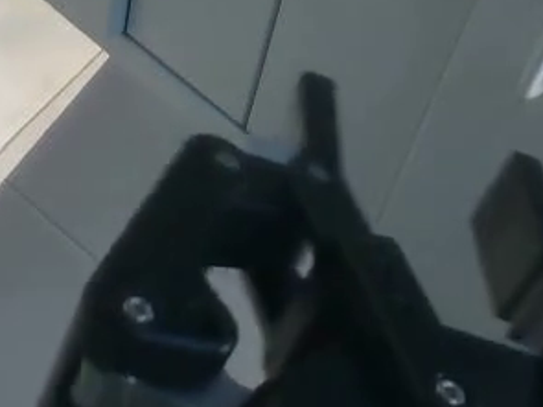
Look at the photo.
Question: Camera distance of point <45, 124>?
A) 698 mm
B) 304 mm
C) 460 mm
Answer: A

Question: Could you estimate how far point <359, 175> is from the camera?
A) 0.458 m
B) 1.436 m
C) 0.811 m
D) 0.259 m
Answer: A

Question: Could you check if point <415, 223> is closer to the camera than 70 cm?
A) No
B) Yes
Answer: B

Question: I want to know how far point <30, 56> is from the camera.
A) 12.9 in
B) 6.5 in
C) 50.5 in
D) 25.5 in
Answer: D

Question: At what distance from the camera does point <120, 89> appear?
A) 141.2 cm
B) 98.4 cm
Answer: A

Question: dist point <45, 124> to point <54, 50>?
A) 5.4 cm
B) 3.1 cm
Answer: A

